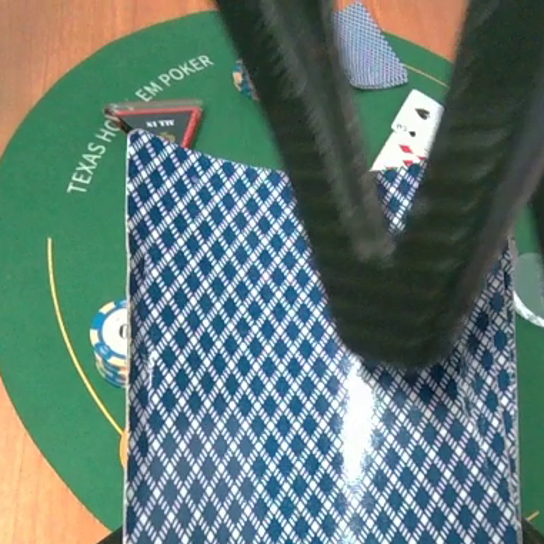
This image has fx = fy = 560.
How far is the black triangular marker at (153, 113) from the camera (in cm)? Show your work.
True size: about 5.5 cm
Endpoints: (118, 104), (198, 125)
Size in pixels = sqrt((198 - 118)^2 + (125 - 104)^2) = 83 px
Depth = focal length * true size / size in pixels = 560 * 5.5 / 83 = 37.1 cm
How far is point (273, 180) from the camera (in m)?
0.092
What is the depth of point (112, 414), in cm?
29.7
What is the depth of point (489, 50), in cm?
5.7
